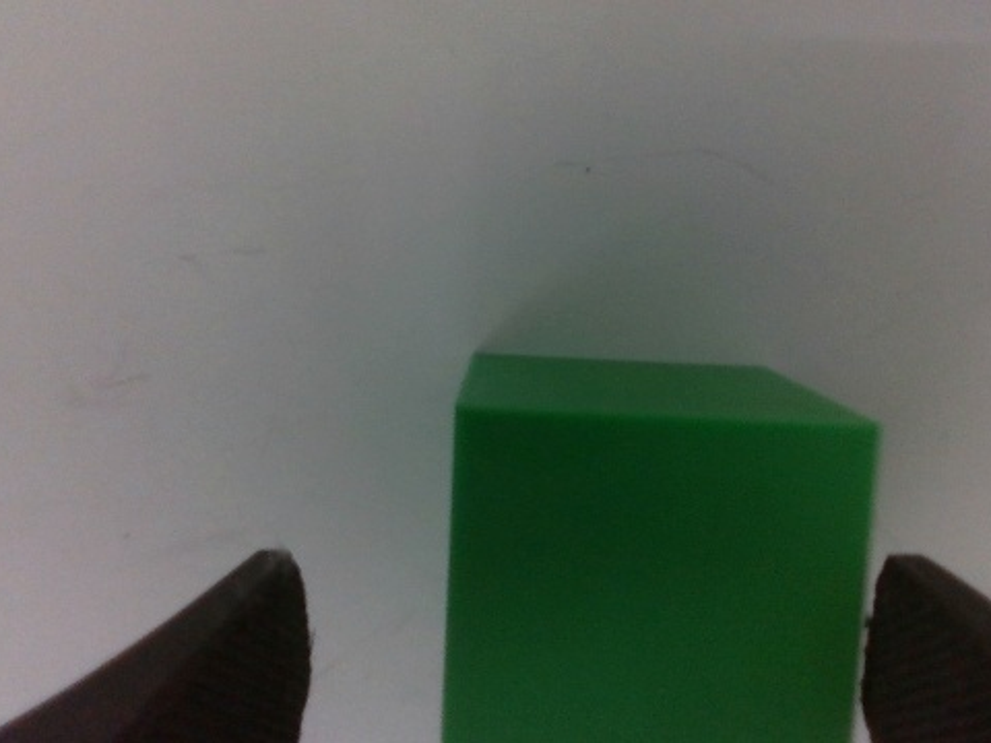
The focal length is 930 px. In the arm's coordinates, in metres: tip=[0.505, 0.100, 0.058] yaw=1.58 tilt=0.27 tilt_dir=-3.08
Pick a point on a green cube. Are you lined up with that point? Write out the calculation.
Green cube: at (661, 547)
Spot straight below the gripper: (589, 617)
Gap right in the image ≈ 0.008 m
Gap up in the image ≈ 0.010 m
Image right, in the arm's axes = (cos(yaw), sin(yaw)) = (cos(1.58), sin(1.58)) = (-0.009, 1.000)
Image up, in the arm's axes = (-sin(yaw), cos(yaw)) = (-1.000, -0.009)
Move = gap right × image right + gap up × image up = 0.008 × (-0.009, 1.000) + 0.010 × (-1.000, -0.009) = (-0.010, 0.008) m
New position = tip + move = (0.505, 0.100) + (-0.010, 0.008) = (0.495, 0.108) m
Distance to move = √((-0.010)² + 0.008²) = 0.013 m
Lined up (within 0.02 m)? 0.013 < 0.02, so yes
